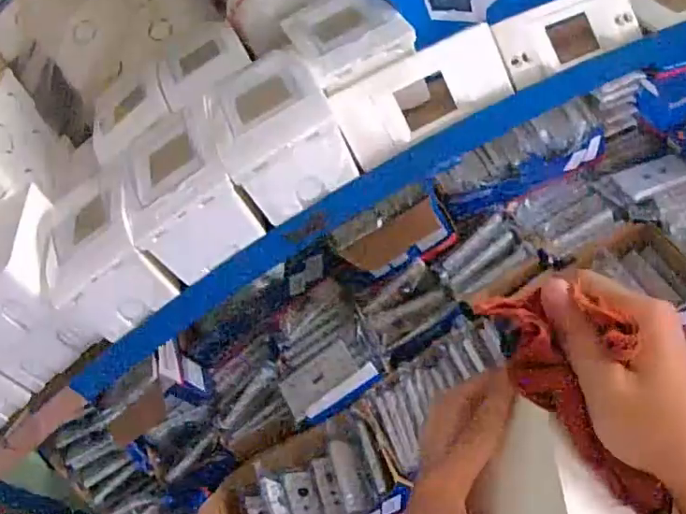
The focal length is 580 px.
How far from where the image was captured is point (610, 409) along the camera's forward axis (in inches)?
9.67

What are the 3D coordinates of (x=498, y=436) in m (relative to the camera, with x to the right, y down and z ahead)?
(0.082, 0.096, 0.289)

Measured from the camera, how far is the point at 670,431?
0.786 feet

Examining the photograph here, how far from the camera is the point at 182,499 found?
2.764 feet

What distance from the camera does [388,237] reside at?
839 millimetres

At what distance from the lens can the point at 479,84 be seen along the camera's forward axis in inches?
15.11

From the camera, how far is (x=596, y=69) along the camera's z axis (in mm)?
399

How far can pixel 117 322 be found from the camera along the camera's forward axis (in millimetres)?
388

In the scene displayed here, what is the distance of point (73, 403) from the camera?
2.703ft

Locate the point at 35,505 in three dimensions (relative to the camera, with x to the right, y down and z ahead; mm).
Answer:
(-531, 361, 787)

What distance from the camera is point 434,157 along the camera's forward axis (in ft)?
1.308
